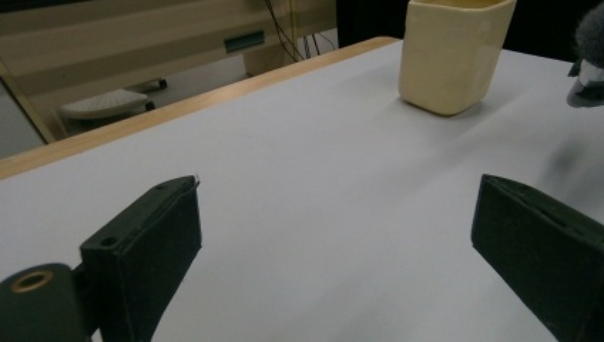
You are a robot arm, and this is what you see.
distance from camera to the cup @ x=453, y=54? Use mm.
296 millimeters
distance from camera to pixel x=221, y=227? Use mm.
234 millimeters
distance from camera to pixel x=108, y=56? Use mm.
1170 millimeters
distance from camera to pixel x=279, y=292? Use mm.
189 millimeters
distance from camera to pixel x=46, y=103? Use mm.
1125 millimeters
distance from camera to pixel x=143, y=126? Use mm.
409 millimeters
